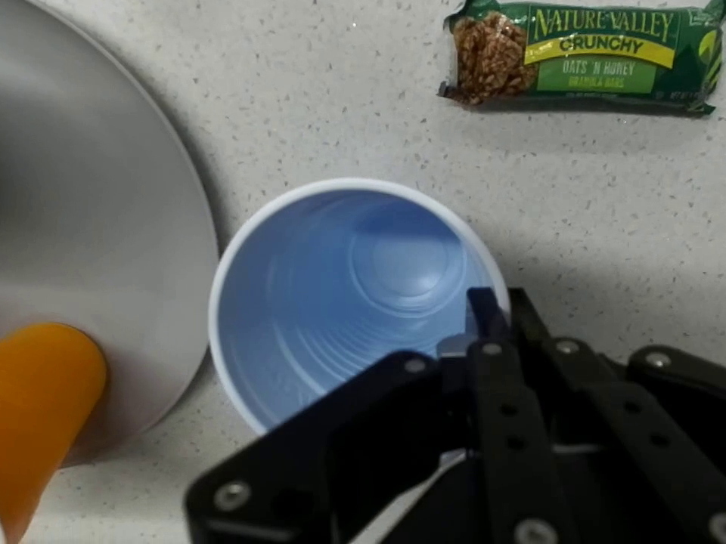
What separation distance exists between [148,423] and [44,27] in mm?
211

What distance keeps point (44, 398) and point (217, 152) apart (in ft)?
0.456

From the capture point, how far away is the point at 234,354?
0.563ft

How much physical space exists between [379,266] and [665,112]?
16.0 centimetres

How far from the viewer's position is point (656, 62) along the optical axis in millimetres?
236

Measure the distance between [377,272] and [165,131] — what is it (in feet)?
0.408

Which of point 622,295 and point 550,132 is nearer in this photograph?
point 550,132

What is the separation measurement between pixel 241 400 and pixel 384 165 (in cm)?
15.2

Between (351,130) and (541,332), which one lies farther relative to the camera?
(351,130)

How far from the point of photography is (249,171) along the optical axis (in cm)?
28.4

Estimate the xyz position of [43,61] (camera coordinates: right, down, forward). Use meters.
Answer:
(-0.149, -0.099, 0.270)

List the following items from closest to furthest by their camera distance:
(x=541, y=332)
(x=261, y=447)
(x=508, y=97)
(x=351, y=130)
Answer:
1. (x=261, y=447)
2. (x=541, y=332)
3. (x=508, y=97)
4. (x=351, y=130)

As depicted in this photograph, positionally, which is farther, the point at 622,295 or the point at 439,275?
the point at 622,295

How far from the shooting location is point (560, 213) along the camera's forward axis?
0.927ft

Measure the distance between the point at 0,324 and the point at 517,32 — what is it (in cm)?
30.5

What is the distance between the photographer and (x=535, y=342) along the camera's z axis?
0.134m

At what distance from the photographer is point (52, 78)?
27.2cm

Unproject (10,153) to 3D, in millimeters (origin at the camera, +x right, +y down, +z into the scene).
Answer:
(-173, -58, 284)

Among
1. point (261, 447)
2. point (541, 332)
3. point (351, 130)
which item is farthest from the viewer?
point (351, 130)

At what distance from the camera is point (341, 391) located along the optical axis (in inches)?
4.48

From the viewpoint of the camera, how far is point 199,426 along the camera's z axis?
334mm

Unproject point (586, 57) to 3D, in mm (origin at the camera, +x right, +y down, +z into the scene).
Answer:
(98, -94, 237)

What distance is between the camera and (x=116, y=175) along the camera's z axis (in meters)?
0.285
